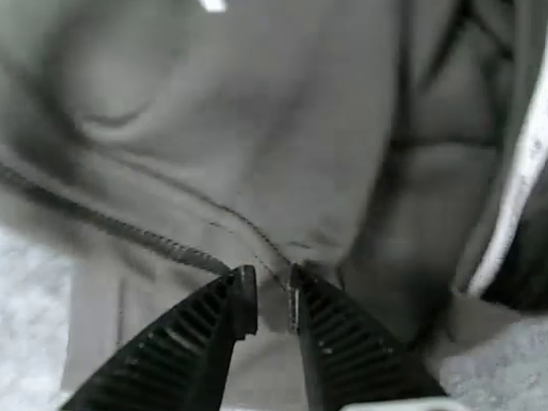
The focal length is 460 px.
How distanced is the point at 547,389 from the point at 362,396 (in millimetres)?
126

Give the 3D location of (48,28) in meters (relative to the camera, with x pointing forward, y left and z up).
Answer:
(0.121, 0.059, 0.046)

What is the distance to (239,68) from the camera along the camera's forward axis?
12.1 cm

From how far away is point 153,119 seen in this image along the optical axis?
12.7cm

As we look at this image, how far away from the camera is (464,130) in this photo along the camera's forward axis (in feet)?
0.424

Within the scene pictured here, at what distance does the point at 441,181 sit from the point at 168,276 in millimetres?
86

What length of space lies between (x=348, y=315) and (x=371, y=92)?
0.059 meters

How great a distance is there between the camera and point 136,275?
0.144 m

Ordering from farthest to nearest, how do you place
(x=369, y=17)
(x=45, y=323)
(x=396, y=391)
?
(x=45, y=323) > (x=369, y=17) > (x=396, y=391)

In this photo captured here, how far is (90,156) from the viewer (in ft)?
0.444

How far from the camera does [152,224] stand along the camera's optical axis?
0.459 feet

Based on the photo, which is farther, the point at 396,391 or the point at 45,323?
the point at 45,323

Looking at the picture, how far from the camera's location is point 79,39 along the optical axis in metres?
0.122

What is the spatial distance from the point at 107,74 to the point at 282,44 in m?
0.048

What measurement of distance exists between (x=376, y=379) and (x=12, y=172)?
114 mm

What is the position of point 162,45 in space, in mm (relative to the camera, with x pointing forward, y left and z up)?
(122, 29, 42)

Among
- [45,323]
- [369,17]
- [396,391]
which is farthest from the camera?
[45,323]

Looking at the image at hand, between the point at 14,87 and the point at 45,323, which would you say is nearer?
the point at 14,87

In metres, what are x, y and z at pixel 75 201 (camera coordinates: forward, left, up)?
(0.138, 0.059, 0.001)

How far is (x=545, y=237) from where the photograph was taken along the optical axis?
0.428 ft

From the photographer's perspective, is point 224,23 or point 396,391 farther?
point 224,23

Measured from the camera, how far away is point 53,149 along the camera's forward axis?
13.3cm

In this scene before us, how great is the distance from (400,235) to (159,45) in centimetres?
8.6
